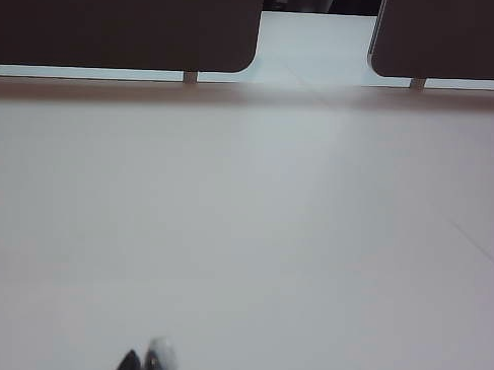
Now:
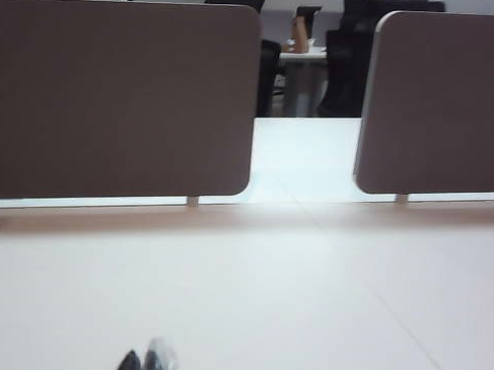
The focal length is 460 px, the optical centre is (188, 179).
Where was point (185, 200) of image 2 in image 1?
[181, 76]
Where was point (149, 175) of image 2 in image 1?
[142, 42]
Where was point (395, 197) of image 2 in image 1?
[410, 82]
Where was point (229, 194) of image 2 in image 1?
[231, 71]
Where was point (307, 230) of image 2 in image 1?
[316, 108]
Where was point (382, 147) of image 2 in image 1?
[405, 20]
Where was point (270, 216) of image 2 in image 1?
[275, 95]
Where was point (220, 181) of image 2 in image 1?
[222, 53]
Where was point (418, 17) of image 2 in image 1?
out of view
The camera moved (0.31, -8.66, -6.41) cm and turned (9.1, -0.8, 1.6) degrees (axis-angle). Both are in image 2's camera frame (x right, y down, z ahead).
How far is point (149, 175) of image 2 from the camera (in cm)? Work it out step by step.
Same point in image 1: (142, 42)
Lens distortion: small
With the camera's turn undone = (142, 42) rotated by (-9.1, 0.8, -1.6) degrees = (147, 120)
Parallax in y = 120 - 175 = -55 px
Pixels from centre = 120 - 179 = -59 px
Depth = (focal length * move down - pixels from centre * move ahead) / parallax = (460 * (-8.66) - (-59) * (-6.41)) / (-55) = (-3983.6 - 378.19) / (-55) = -4361.79 / (-55) = 79.3 cm
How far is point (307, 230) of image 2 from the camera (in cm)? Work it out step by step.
Same point in image 1: (316, 108)
Lens distortion: small
With the camera's turn undone = (316, 108) rotated by (-9.1, 0.8, -1.6) degrees = (320, 178)
Parallax in y = 178 - 230 = -52 px
Pixels from centre = 178 - 179 = -1 px
Depth = (focal length * move down - pixels from centre * move ahead) / parallax = (460 * (-8.66) - (-1) * (-6.41)) / (-52) = (-3983.6 - 6.41) / (-52) = -3990.01 / (-52) = 76.7 cm
